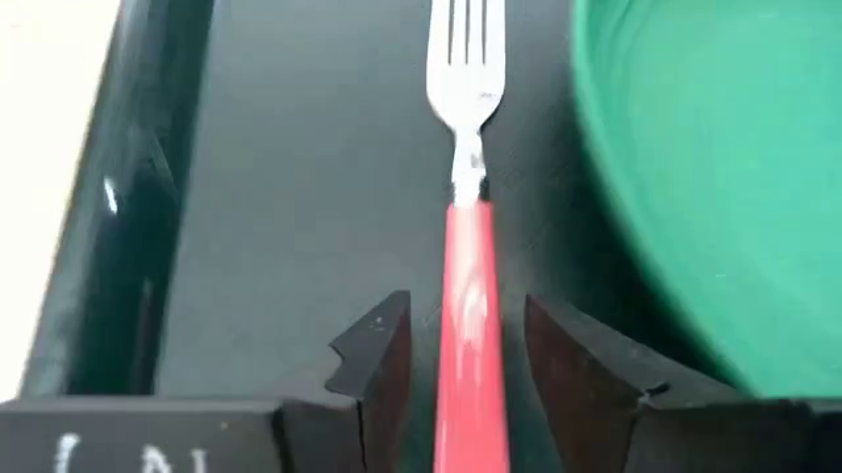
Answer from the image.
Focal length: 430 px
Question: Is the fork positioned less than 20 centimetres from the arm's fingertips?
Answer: yep

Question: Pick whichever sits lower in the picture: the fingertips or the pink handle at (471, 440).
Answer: the pink handle at (471, 440)

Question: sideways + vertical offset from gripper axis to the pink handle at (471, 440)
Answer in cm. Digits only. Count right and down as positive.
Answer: +0.1, +2.5

